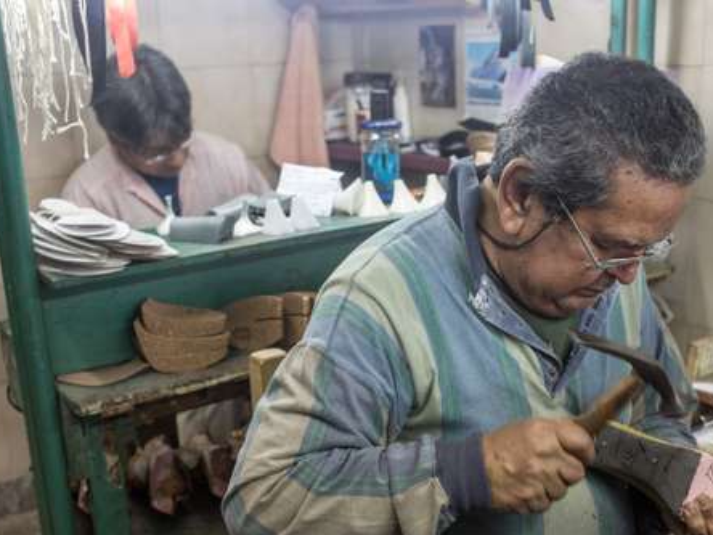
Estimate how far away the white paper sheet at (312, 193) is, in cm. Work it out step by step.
Edges: (278, 178), (340, 192)
Actual size ≈ 18.3 cm
Apparent size = √((340 − 278)² + (192 − 178)²) = 64 px
Focal length ≈ 970 px
Depth = focal length × actual size / apparent size = 970 × 18.3 / 64 = 277.4 cm
